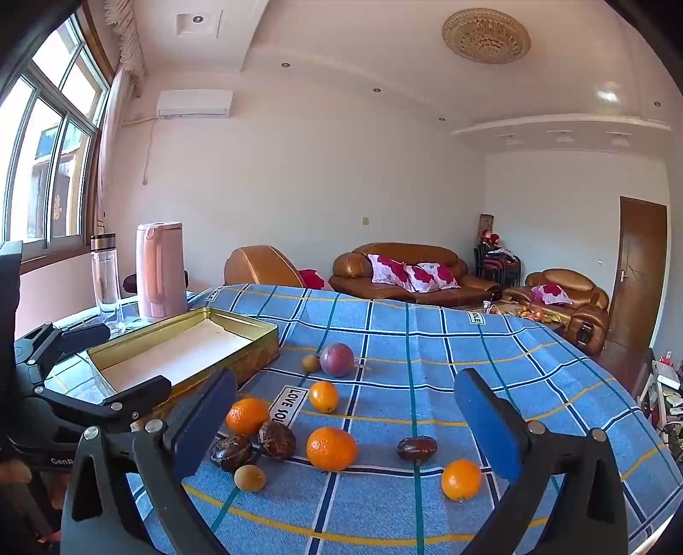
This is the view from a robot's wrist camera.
Q1. To push the pink kettle off the farther of the photo's left and right edges, which side of it do I poke, right or left?
A1. left

Q2. Sliding the purple round fruit at (337, 361) straight sideways in the image until it meets the pink kettle, which direction would it travel: left or right?
A2. left

Q3. Printing this photo line by line beginning at the top, would the pink kettle start printing earlier than the purple round fruit at (337, 361)?
A3. yes

Q4. Does a band rising from the image's bottom edge touch the purple round fruit at (337, 361) before it touches the pink kettle?
A4. yes

